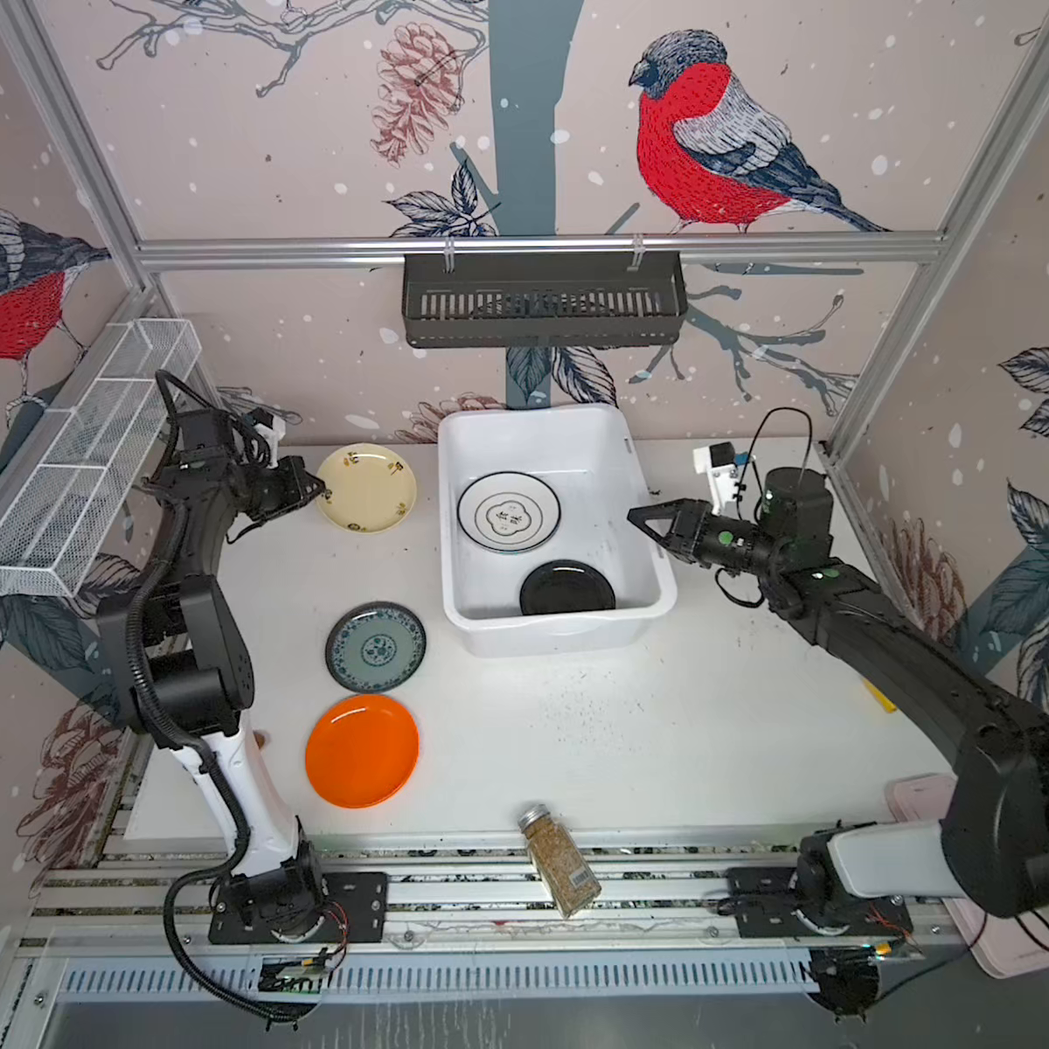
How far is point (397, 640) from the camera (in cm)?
97.8
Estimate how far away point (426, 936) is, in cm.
73.4
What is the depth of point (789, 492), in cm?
64.2
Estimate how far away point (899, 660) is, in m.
0.53
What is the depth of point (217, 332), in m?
1.07
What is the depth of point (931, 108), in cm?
82.4
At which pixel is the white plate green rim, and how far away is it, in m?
(502, 512), 1.118 m
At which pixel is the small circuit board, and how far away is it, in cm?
(274, 976), 71.9 cm
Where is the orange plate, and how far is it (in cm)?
(364, 747), 86.8 cm
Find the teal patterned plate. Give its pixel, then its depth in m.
(376, 645), 0.970 m
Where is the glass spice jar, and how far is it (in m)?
(574, 888), 0.719 m
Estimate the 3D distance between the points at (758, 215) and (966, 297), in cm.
35.4
